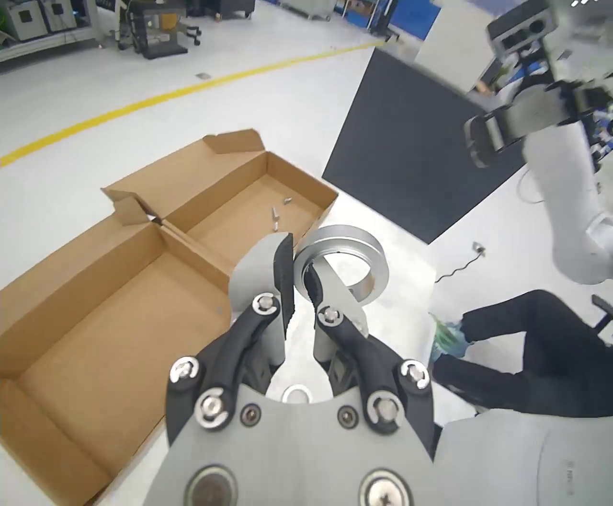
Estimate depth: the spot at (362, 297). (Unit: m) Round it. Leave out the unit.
0.14
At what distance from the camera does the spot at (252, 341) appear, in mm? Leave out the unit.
78
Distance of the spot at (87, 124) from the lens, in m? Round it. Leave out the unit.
1.52
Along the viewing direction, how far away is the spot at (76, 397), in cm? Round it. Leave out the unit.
29
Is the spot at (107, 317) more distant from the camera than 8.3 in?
Yes.
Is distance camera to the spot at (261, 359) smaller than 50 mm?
No.
